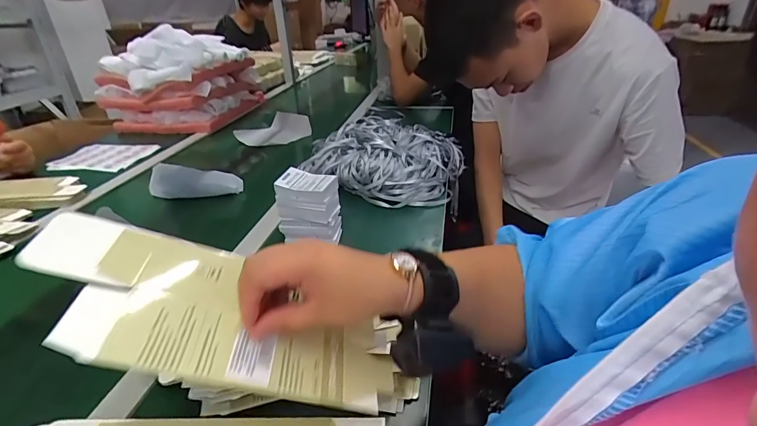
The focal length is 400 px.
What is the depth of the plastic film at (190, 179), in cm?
84.5
